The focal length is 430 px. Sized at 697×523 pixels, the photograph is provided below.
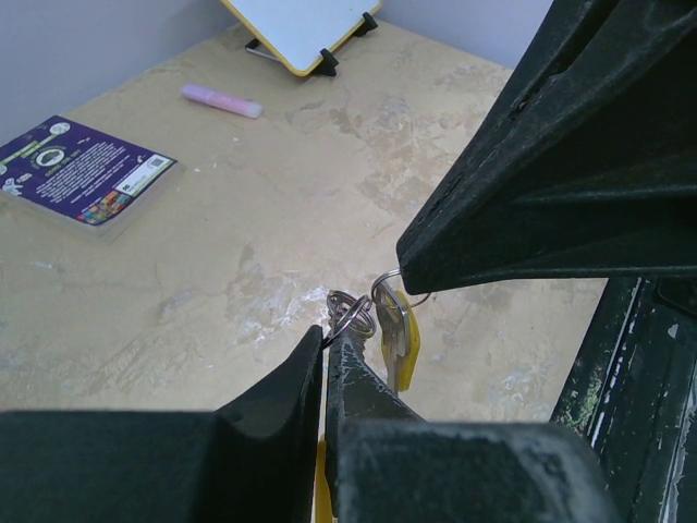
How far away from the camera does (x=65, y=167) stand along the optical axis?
488 millimetres

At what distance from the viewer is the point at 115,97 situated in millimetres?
604

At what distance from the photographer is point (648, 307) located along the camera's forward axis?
0.43 metres

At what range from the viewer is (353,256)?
1.499ft

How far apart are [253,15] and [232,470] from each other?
67.1 cm

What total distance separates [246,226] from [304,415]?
0.42 metres

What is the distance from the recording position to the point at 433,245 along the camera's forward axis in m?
0.11

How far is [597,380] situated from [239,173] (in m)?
0.45

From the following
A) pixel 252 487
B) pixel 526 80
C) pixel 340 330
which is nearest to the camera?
pixel 252 487

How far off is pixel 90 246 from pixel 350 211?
28.4 cm

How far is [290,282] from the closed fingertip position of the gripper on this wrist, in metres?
0.29

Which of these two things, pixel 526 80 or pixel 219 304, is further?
pixel 219 304

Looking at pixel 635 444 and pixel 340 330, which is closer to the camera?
pixel 340 330

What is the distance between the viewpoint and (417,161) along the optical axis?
0.55 m

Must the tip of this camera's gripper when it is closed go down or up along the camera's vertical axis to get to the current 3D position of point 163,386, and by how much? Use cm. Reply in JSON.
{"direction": "down", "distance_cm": 8.0}

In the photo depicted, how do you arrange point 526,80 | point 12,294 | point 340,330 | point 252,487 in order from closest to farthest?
point 252,487 < point 526,80 < point 340,330 < point 12,294

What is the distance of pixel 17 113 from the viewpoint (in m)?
0.54

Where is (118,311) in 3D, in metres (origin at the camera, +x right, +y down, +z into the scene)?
(-0.228, 0.044, 0.406)

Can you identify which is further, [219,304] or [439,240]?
[219,304]

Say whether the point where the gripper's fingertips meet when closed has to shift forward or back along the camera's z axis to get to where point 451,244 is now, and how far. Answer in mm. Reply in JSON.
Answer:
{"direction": "back", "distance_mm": 41}

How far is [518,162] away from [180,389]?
0.36m

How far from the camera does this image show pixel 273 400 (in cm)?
8.4

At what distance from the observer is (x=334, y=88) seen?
25.14 inches

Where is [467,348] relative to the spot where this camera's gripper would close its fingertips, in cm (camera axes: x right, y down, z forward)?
(11.6, 5.4, 25.4)

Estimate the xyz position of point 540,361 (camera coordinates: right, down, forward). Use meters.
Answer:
(0.176, 0.090, 0.397)

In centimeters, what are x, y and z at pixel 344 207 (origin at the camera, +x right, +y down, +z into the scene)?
(-1.1, -6.8, 49.7)

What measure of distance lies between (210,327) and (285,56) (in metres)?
0.41
